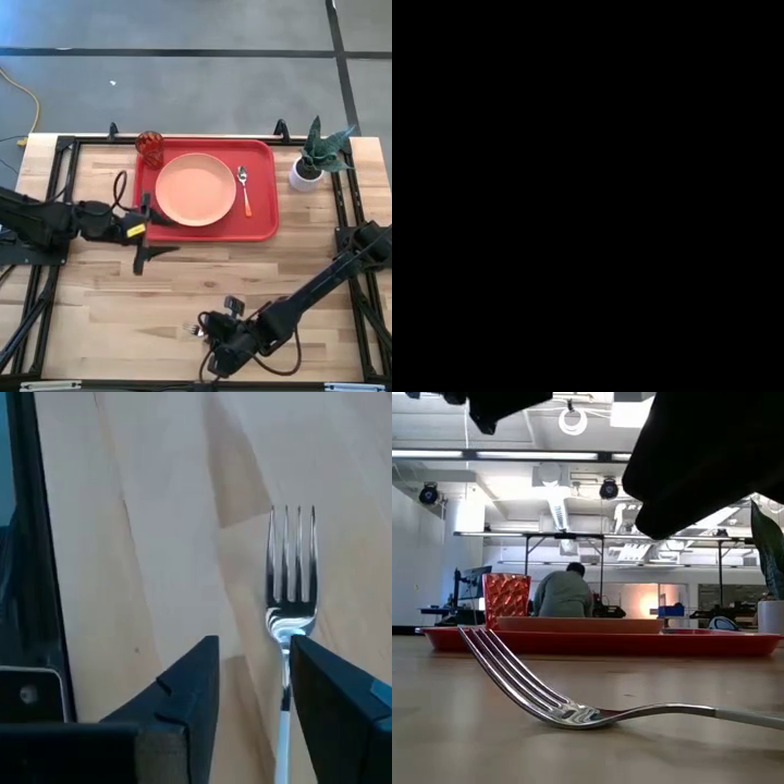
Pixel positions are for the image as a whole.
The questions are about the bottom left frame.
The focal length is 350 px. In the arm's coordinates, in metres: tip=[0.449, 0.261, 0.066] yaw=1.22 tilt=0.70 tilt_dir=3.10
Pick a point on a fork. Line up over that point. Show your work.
Fork: pixel (290, 618)
Going straight down, the gripper lands at: (280, 667)
Offset right in the picture ≈ 0.007 m
Offset up in the picture ≈ 0.023 m
Picture right, in the arm's axes = (cos(yaw), sin(yaw)) = (cos(1.22), sin(1.22)) = (0.344, 0.939)
Picture up, in the arm's axes = (-sin(yaw), cos(yaw)) = (-0.939, 0.344)
Move = offset right * picture right + offset up * picture up = 0.007 * (0.344, 0.939) + 0.023 * (-0.939, 0.344) = (-0.019, 0.014) m
Target = tip + move = (0.449, 0.261) + (-0.019, 0.014) = (0.430, 0.275) m
Length of the move = sqrt((-0.019)^2 + 0.014^2) = 0.024 m
Lined up before moving (within 0.02 m)? 0.024 >= 0.02, so no
